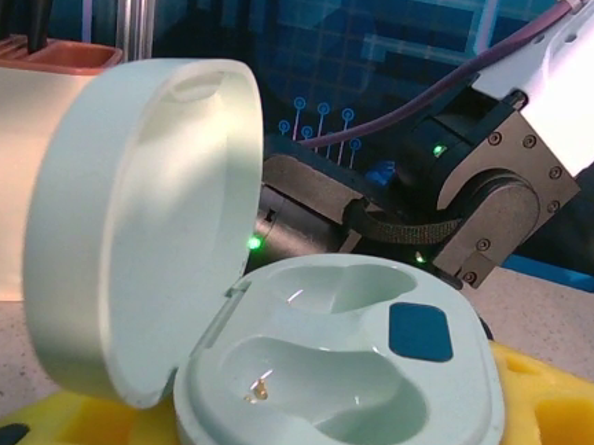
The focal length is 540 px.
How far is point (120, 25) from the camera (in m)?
0.79
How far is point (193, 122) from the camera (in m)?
0.08
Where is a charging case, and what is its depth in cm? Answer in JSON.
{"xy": [332, 379], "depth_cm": 6.8}
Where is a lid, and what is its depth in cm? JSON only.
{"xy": [143, 210], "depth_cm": 7.2}
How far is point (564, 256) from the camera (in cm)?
71.4
